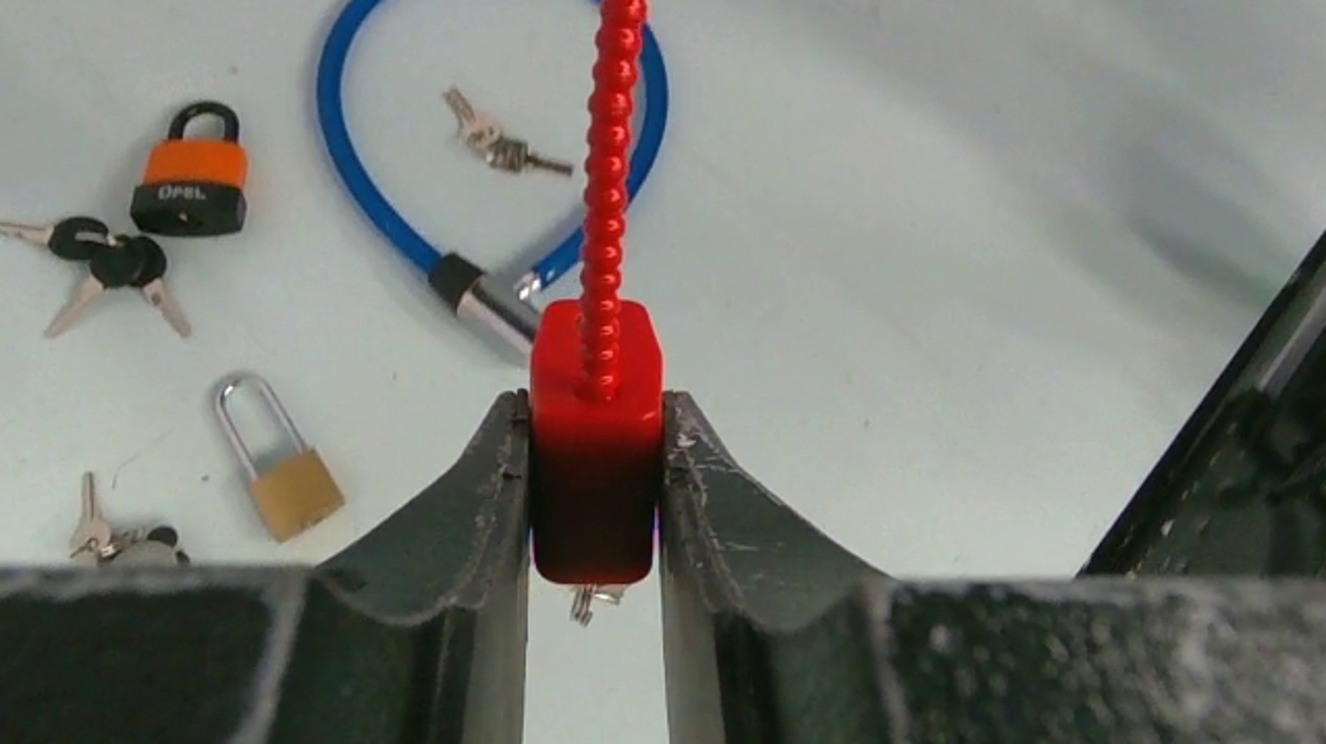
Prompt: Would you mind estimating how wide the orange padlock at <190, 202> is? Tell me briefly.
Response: 1.7 inches wide.

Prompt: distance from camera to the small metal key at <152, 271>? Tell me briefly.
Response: It's about 15.6 inches away.

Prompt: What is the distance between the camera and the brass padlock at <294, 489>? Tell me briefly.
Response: I'd say 14.0 inches.

